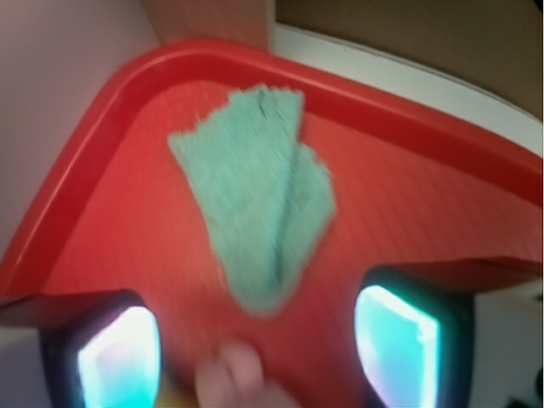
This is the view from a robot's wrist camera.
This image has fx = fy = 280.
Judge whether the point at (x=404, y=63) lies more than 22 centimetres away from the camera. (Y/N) N
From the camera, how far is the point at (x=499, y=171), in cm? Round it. 13
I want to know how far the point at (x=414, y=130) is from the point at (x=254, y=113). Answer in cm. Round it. 8
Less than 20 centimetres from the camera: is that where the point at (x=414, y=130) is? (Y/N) Y
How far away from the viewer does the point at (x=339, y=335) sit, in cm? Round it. 12
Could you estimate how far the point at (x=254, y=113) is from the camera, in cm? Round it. 14
